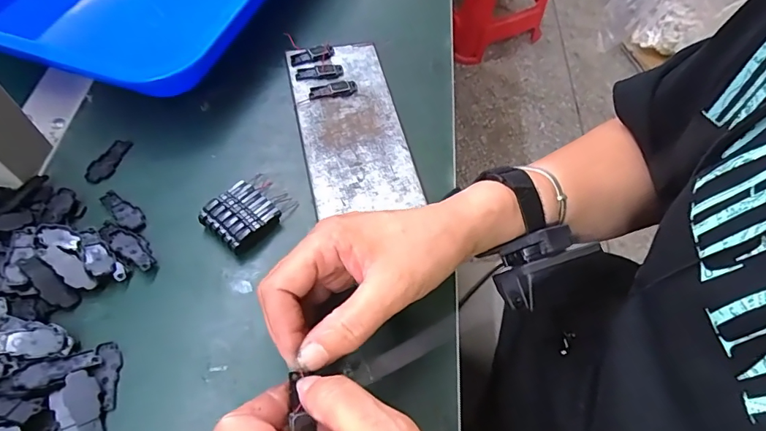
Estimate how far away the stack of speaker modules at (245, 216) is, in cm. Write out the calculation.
Endpoints: (209, 230), (262, 185)
Real size ≈ 4.8 cm
Size in pixels = sqrt((262 - 209)^2 + (230 - 185)^2) = 70 px
Focal length ≈ 460 px
Depth = focal length * real size / size in pixels = 460 * 4.8 / 70 = 31.5 cm
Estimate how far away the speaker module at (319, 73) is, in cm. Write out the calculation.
Endpoints: (296, 73), (343, 71)
Real size ≈ 4.1 cm
Size in pixels = sqrt((343 - 296)^2 + (73 - 71)^2) = 47 px
Depth = focal length * real size / size in pixels = 460 * 4.1 / 47 = 40.1 cm
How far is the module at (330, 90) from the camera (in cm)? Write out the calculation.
Endpoints: (309, 92), (357, 87)
Real size ≈ 4.0 cm
Size in pixels = sqrt((357 - 309)^2 + (92 - 87)^2) = 48 px
Depth = focal length * real size / size in pixels = 460 * 4.0 / 48 = 38.3 cm
